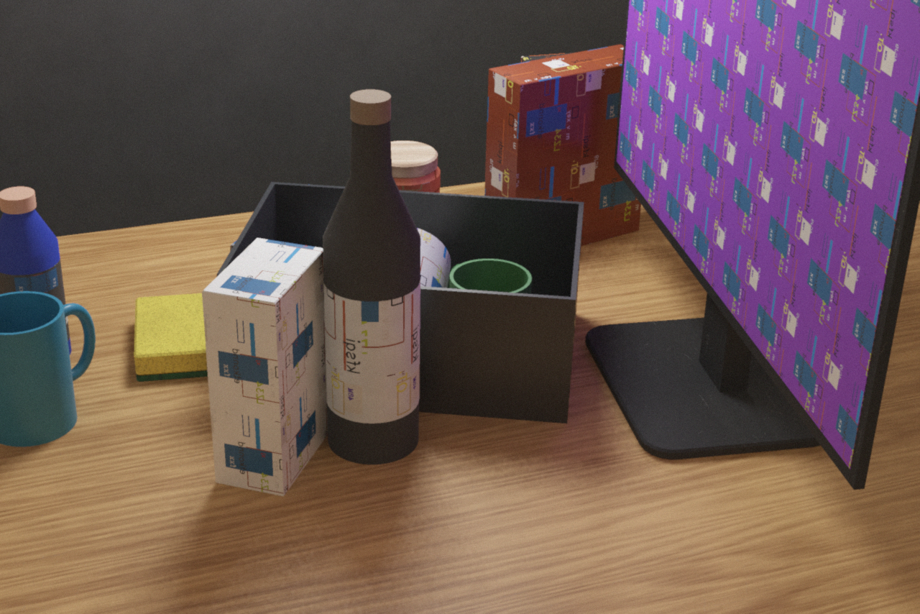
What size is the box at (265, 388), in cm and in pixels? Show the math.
Real size: about 19.9 cm
Endpoints: (261, 238), (268, 492)
Size in pixels = sqrt((268 - 261)^2 + (492 - 238)^2) = 254 px
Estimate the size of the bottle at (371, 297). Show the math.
Real size: about 30.6 cm
Endpoints: (371, 89), (371, 464)
Size in pixels = 464 - 89 = 375 px
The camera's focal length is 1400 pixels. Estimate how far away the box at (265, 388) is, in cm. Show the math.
Depth = focal length * real size / size in pixels = 1400 * 19.9 / 254 = 109.7 cm
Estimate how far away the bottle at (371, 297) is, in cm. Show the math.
Depth = focal length * real size / size in pixels = 1400 * 30.6 / 375 = 114.2 cm
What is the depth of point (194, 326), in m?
1.28
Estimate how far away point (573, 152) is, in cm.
145.2
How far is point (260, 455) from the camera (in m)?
1.09
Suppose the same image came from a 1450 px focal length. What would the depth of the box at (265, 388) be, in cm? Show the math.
Depth = focal length * real size / size in pixels = 1450 * 19.9 / 254 = 113.6 cm
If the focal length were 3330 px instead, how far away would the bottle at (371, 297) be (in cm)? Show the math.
Depth = focal length * real size / size in pixels = 3330 * 30.6 / 375 = 271.7 cm
